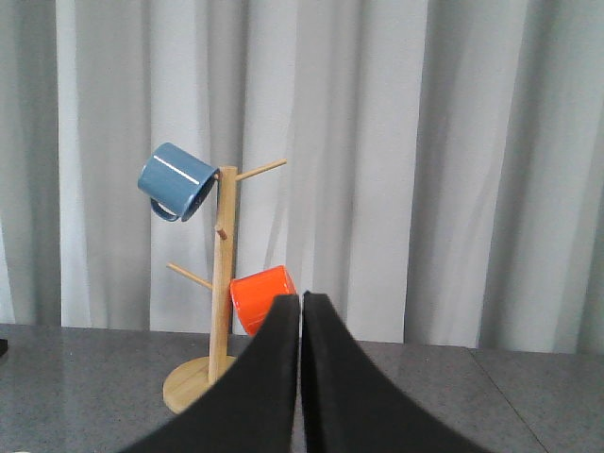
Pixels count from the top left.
Q: Depth reading at point (532,41)? (in millimeters)
A: 674 mm.
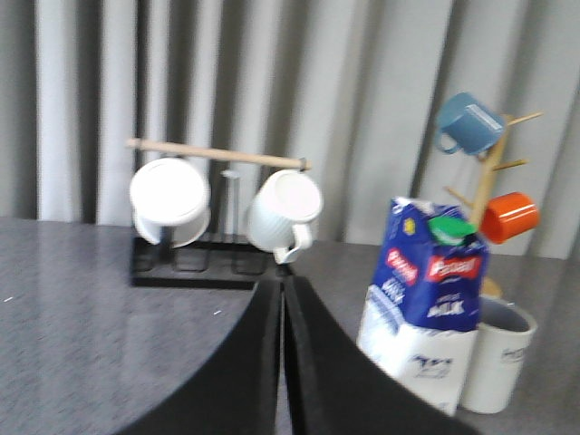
Q: Depth reading at point (169,84)? (in millimeters)
A: 670 mm.
